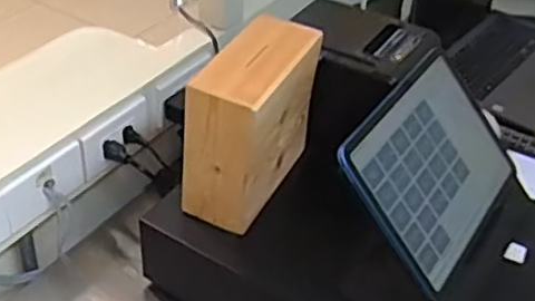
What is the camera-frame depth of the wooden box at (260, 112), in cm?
79.1
